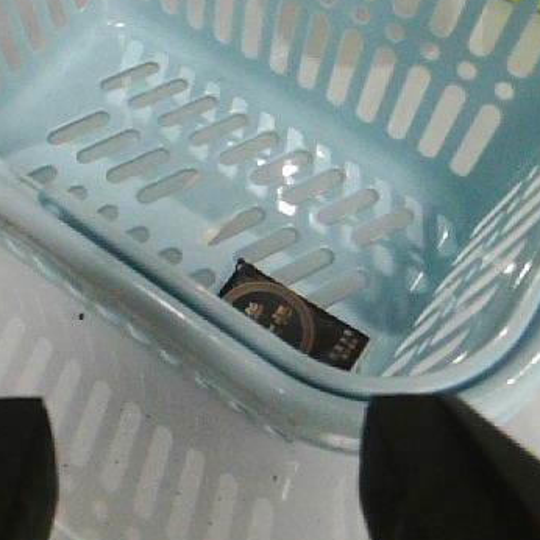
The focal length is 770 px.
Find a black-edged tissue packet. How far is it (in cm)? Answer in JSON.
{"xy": [266, 301], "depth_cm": 37.0}
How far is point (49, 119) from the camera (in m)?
0.451
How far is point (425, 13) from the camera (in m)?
0.348
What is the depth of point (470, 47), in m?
0.346
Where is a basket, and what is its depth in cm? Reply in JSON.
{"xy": [370, 95], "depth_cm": 40.7}
